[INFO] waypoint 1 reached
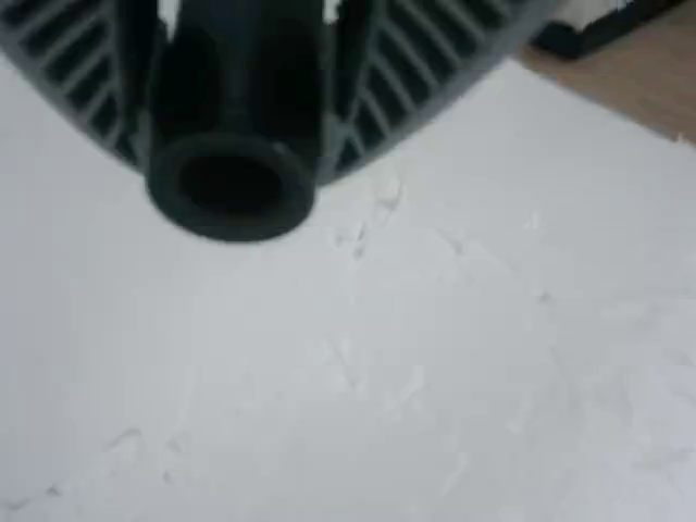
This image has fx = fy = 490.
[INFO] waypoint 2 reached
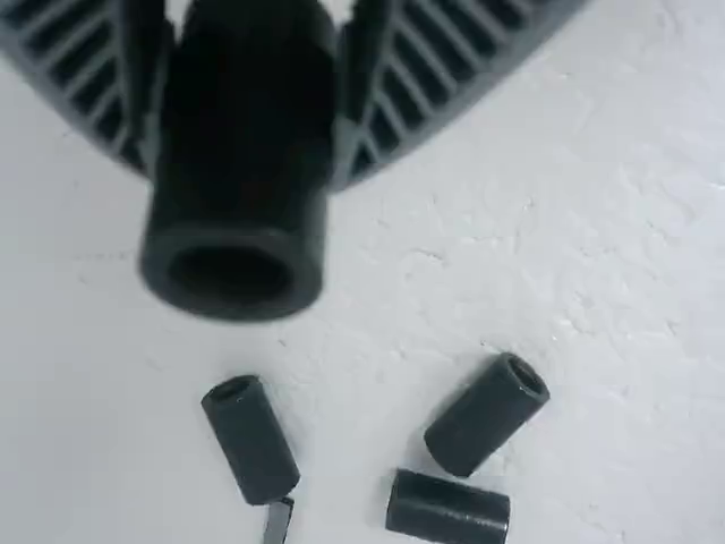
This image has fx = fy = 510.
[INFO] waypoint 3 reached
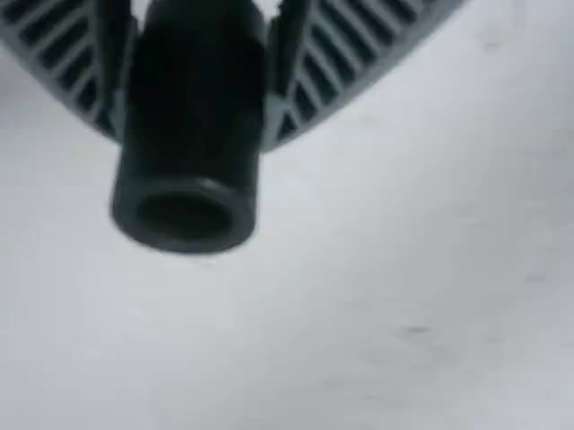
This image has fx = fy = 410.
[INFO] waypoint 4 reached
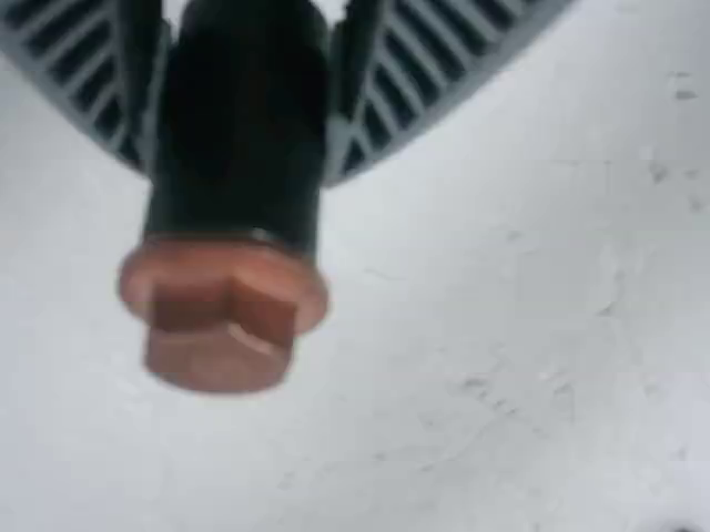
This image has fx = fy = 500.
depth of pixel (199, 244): 3.7 inches
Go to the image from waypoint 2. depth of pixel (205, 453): 9.5 inches
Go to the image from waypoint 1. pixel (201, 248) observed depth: 8.2 inches
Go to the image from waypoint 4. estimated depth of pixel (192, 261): 3.7 inches
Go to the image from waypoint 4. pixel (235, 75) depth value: 4.3 inches
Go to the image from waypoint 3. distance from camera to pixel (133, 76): 4.3 inches
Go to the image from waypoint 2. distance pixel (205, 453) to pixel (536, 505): 5.9 inches
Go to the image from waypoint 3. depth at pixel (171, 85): 4.1 inches
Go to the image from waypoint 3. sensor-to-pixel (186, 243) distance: 4.4 inches
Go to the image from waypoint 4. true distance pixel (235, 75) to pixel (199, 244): 1.6 inches
